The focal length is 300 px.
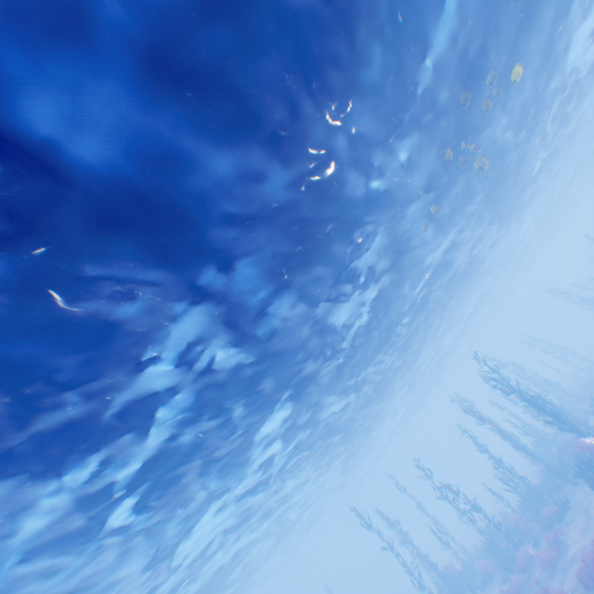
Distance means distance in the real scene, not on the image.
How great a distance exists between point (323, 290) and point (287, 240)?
138 inches

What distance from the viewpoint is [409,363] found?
97.7ft

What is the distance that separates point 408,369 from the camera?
31.1 metres

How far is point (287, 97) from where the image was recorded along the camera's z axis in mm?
6848

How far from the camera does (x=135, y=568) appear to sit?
46.0 feet

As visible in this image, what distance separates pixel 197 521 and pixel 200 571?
8.45m

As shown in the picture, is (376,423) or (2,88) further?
(376,423)

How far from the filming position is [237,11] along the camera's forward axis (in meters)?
5.38

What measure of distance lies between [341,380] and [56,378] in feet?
50.6

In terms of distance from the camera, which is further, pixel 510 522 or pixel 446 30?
pixel 510 522

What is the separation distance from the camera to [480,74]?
37.8 feet

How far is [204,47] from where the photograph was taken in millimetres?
5336

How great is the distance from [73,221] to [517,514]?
2964 cm

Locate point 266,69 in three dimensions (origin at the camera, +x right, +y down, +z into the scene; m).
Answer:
(-0.63, -4.78, 6.23)

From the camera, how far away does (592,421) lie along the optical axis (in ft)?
69.5

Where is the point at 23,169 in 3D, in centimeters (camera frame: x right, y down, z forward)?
(-426, -199, 463)

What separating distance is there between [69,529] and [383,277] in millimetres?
15640

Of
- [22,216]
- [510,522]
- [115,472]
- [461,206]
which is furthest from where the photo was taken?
[510,522]

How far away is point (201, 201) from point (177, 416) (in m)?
7.40

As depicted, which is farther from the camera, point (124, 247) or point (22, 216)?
point (124, 247)

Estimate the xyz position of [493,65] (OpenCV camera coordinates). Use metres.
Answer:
(7.78, -9.17, 11.77)

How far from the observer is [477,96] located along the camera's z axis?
12211mm

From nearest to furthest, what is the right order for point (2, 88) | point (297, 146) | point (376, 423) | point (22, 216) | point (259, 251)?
point (2, 88) < point (22, 216) < point (297, 146) < point (259, 251) < point (376, 423)
